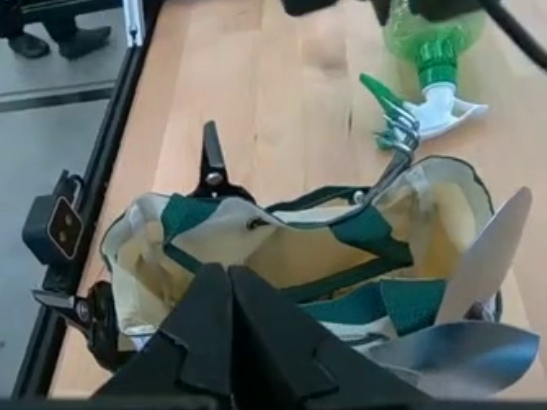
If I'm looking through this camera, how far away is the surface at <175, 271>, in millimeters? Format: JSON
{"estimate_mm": 292}
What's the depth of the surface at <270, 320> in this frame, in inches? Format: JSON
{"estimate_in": 3.1}
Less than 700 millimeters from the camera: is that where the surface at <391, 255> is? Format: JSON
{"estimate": true}
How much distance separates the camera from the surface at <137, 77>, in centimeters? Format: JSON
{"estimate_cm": 61.4}
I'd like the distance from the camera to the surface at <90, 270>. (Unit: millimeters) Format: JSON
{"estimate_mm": 440}
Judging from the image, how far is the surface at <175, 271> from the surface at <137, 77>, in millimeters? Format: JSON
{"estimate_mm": 388}
